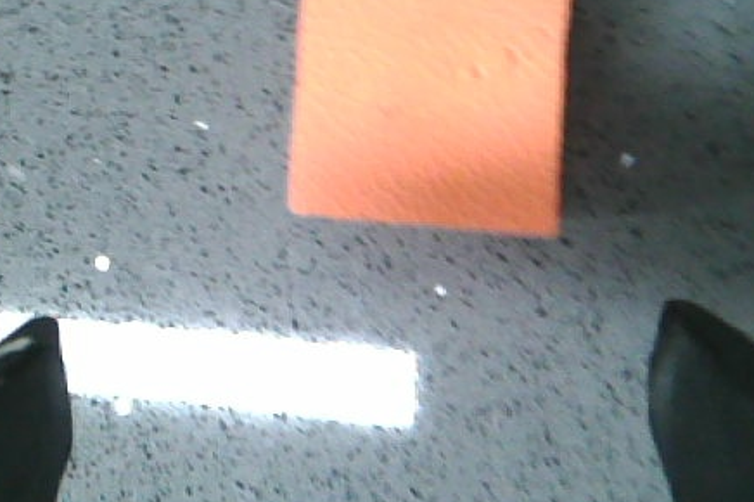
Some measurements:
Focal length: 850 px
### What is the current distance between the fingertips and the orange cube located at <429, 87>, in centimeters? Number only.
8.7

